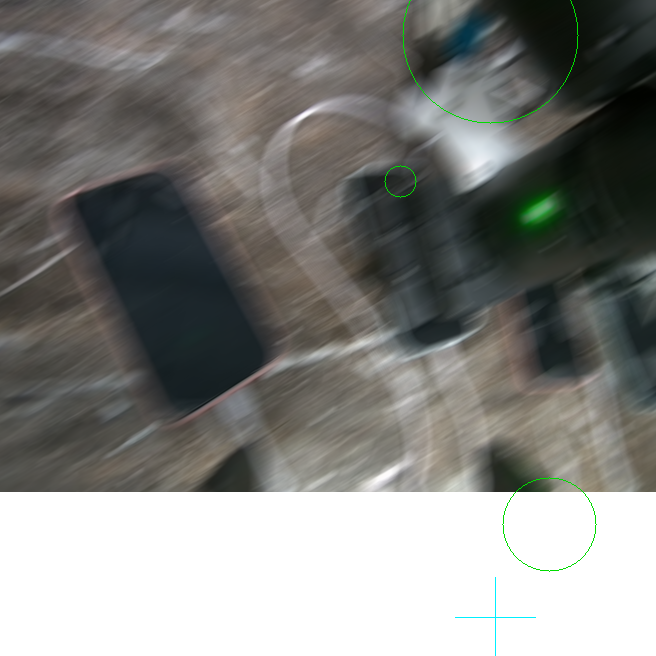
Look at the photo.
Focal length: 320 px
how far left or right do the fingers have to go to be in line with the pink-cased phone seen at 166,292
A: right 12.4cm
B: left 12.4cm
B
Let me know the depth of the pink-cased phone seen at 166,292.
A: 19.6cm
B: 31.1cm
A
